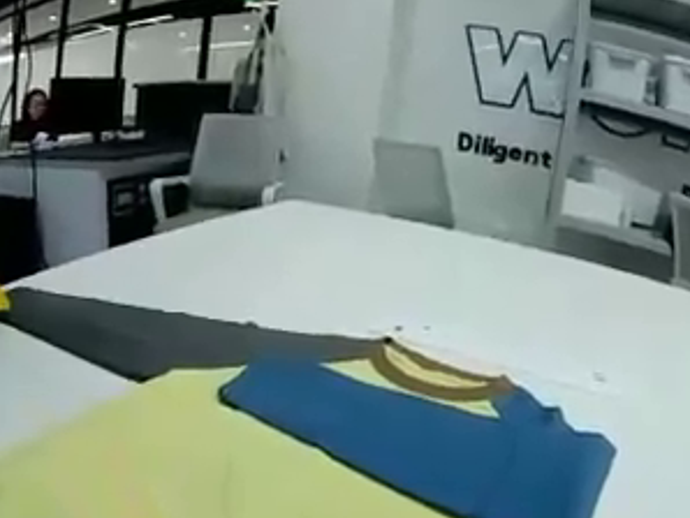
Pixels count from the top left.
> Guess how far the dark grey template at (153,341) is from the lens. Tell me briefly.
Approximately 0.44 metres.
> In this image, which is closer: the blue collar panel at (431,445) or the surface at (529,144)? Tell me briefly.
Should be the blue collar panel at (431,445).
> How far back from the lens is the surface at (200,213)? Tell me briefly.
The camera is 2.24 metres from the surface at (200,213).
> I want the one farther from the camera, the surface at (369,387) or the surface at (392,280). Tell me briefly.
The surface at (392,280) is farther.
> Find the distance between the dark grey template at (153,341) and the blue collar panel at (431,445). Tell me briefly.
Looks like 0.27 metres.
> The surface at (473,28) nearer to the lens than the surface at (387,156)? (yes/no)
No.
